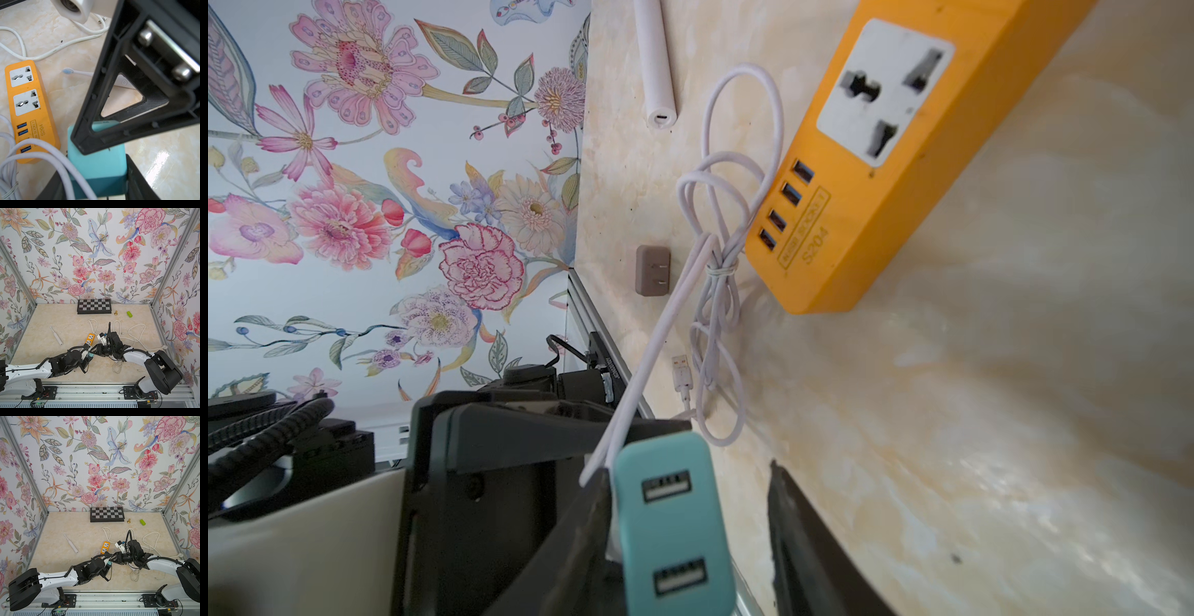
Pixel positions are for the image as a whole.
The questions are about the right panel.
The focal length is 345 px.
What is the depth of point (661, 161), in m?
0.314
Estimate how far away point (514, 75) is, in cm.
54.5
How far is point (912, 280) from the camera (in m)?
0.131
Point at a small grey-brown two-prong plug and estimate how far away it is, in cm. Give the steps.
Pixel: (653, 269)
Edge pixels: (653, 246), (653, 296)
Apparent size = 296 - 246 = 50 px
Actual size: about 4.2 cm
Distance from the camera = focal length * actual size / apparent size = 345 * 4.2 / 50 = 29.0 cm
